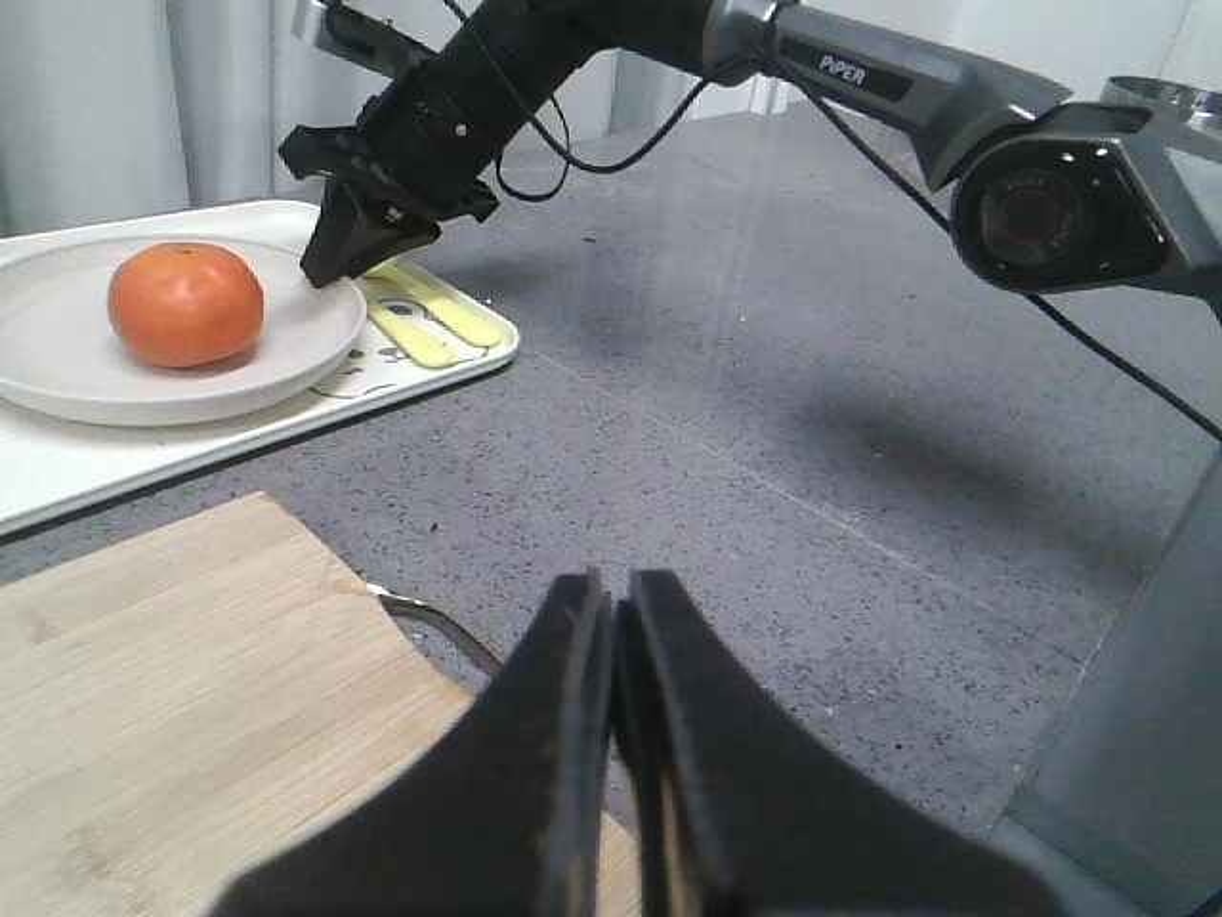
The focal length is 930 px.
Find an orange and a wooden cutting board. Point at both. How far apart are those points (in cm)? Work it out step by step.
Orange: at (184, 297), depth ~ 45.4 cm
Wooden cutting board: at (210, 688), depth ~ 31.2 cm
Offset across the image ~ 16.5 cm
Depth offset = 45.4 - 31.2 = 14.2 cm
Total distance = sqrt(offset across the image**2 + depth offset**2) = sqrt(16.5**2 + 14.2**2) = 21.8 cm
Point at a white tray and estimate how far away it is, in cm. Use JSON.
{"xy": [62, 467], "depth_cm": 41.4}
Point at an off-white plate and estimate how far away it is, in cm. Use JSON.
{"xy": [65, 367], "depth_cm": 48.1}
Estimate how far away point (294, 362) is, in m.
0.514
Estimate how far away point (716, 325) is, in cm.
64.0
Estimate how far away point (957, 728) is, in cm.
36.1
